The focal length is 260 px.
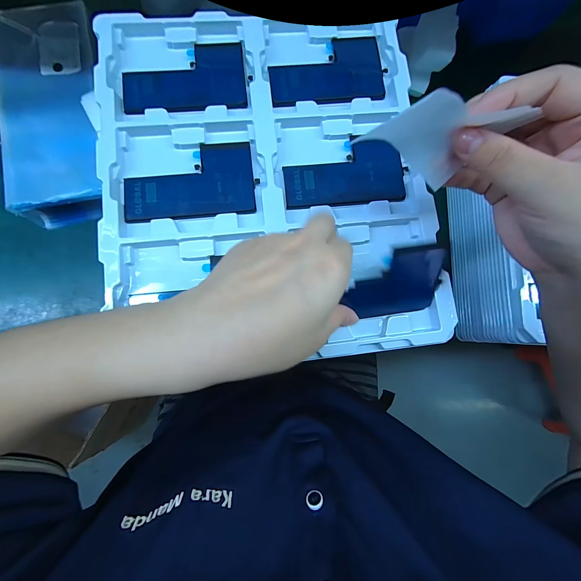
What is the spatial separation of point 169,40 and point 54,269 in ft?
1.04

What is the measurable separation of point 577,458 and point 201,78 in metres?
0.50

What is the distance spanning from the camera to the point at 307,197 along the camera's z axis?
0.745 ft

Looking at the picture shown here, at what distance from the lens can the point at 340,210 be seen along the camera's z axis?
227 mm

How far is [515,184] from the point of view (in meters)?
0.14

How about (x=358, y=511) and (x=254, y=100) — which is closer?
(x=358, y=511)

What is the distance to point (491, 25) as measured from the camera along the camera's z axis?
43.5 cm

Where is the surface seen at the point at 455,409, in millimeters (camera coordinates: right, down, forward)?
(716, 516, 1117)

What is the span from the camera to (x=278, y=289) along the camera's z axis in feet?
0.44

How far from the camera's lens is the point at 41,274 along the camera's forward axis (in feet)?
1.15

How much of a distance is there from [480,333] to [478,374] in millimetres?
984

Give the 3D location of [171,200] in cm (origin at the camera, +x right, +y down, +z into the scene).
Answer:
(-10.0, -7.6, 21.7)

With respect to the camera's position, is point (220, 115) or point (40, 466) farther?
point (220, 115)

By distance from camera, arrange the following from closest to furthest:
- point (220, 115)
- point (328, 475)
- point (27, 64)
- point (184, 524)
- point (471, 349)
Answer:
point (184, 524)
point (328, 475)
point (220, 115)
point (27, 64)
point (471, 349)

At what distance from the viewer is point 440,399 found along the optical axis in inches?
46.55

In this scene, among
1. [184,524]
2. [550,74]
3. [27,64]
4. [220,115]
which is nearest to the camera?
[550,74]

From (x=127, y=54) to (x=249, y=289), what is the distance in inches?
10.82

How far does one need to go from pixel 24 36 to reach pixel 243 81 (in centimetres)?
35.4

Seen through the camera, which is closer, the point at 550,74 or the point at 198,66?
the point at 550,74

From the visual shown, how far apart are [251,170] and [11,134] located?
33.8cm

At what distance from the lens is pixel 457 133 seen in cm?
15.3

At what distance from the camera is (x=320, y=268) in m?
0.14

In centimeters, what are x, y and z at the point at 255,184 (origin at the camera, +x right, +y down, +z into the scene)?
(-3.1, -9.4, 22.9)
